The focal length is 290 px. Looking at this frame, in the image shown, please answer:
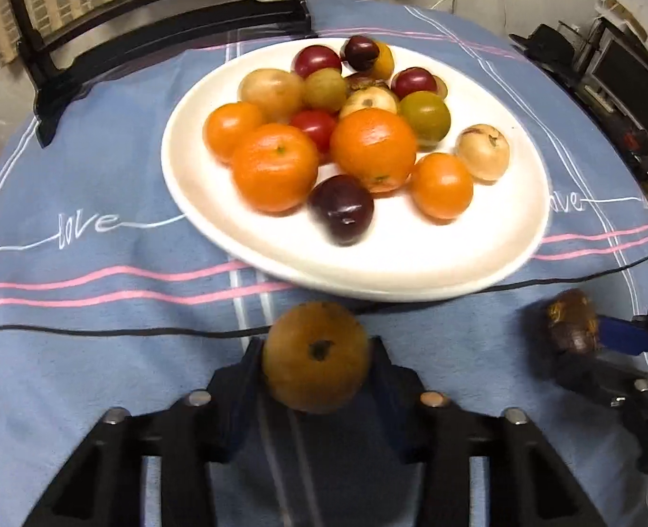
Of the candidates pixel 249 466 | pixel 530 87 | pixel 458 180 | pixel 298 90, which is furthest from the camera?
pixel 530 87

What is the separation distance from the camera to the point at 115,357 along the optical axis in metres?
0.115

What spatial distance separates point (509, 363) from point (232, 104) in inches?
8.28

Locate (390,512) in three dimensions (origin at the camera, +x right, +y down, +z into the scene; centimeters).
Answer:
(3.2, 11.3, 9.5)

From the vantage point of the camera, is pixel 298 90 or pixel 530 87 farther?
pixel 530 87

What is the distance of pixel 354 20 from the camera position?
12.16 inches

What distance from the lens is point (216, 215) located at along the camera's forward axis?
5.04 inches

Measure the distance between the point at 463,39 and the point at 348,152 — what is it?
0.390m

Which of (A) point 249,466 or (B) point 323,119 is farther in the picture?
(B) point 323,119

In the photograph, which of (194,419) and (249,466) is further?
(249,466)

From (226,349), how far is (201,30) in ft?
1.174

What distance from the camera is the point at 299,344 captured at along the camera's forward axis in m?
0.104

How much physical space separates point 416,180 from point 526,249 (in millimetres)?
68

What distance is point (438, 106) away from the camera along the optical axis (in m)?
0.160

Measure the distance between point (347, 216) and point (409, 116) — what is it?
0.093 metres

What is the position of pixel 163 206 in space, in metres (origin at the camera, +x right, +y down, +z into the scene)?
(-0.099, -0.035, 0.158)

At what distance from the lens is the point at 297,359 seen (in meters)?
0.102

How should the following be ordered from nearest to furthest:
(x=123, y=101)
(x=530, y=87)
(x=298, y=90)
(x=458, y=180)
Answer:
(x=458, y=180) < (x=298, y=90) < (x=123, y=101) < (x=530, y=87)

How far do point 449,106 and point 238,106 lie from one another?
0.577 feet

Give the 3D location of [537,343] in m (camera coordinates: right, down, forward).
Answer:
(0.125, 0.046, 0.132)

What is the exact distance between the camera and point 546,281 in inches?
5.84

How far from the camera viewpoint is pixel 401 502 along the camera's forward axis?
0.318ft

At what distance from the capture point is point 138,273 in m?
0.132
